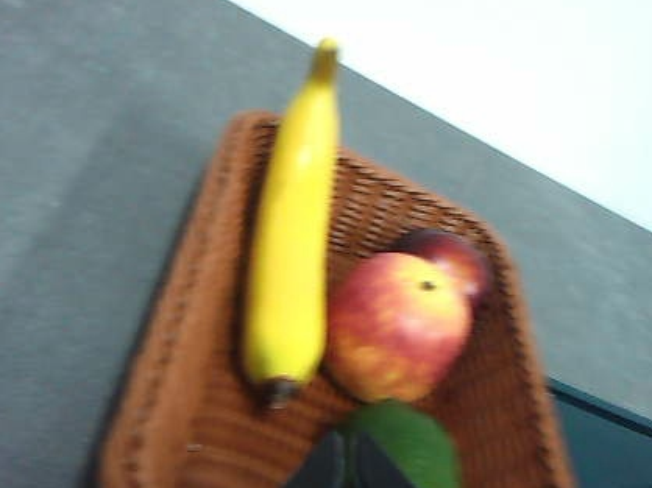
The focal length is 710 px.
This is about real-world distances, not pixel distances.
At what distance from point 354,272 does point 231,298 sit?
0.06m

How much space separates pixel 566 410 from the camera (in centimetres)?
46.6

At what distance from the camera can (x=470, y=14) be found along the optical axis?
0.71 m

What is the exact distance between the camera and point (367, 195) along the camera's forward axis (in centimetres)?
44.0

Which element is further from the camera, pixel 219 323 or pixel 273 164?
pixel 273 164

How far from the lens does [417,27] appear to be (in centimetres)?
71.7

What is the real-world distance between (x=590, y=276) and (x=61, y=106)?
0.47 m

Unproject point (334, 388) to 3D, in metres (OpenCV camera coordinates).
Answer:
(0.004, 0.074, 0.356)

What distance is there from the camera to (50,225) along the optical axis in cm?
35.7

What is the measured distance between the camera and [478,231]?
449mm

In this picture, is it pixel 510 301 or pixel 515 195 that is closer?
pixel 510 301

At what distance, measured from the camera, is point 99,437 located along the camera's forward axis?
0.28 metres

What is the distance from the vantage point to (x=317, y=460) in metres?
0.11

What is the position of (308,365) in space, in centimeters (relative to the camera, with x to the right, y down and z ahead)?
(-0.8, 5.3, 30.4)

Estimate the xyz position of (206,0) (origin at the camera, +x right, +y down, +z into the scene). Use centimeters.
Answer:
(-11.2, -22.9, 68.7)

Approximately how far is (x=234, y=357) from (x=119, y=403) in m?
0.06

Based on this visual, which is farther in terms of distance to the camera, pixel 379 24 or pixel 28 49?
pixel 379 24

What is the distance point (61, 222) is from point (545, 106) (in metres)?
0.56

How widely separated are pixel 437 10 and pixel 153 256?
451 mm

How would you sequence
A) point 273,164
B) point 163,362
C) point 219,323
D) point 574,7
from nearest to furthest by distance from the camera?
point 163,362 < point 219,323 < point 273,164 < point 574,7

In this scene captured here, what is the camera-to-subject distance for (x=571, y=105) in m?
0.76

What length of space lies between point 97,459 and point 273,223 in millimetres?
142

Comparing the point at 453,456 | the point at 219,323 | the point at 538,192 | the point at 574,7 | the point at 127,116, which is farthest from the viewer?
the point at 538,192
